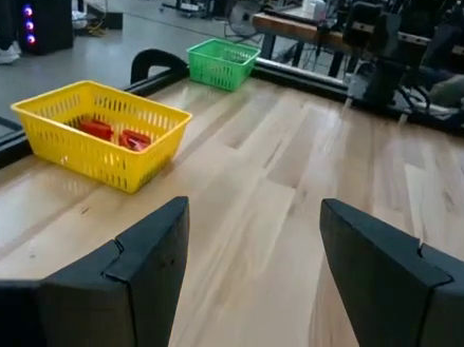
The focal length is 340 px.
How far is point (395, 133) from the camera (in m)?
0.61
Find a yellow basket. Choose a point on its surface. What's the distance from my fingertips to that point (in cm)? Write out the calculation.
Where the fingertips would meet: at (258, 220), depth ≈ 11.0 cm
Yellow basket: at (81, 100), depth ≈ 42.1 cm
Forward = object depth - fingertip depth = 42.1 - 11.0 = 31.1 cm
Right of the fingertips ≈ -18.8 cm
Down from the fingertips ≈ -9.4 cm
Distance = √(forward² + right² + down²) = √(31.1² + (-18.8)² + (-9.4)²) = 37.5 cm
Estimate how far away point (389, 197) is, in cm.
41.8
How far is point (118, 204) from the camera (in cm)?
32.7
